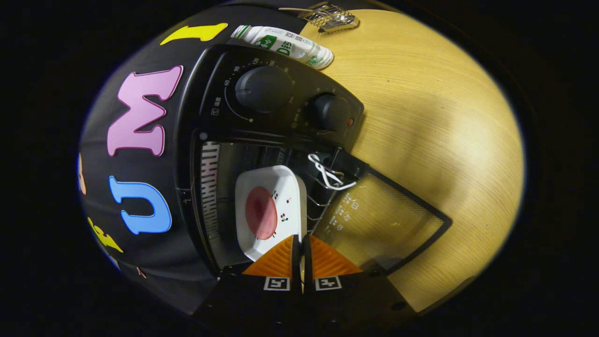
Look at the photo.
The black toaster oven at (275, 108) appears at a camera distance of 89 mm.
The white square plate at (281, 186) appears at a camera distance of 180 mm.
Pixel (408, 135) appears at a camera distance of 139 mm.
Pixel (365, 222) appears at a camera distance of 186 mm.
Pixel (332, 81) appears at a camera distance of 110 mm.
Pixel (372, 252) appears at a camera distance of 174 mm.
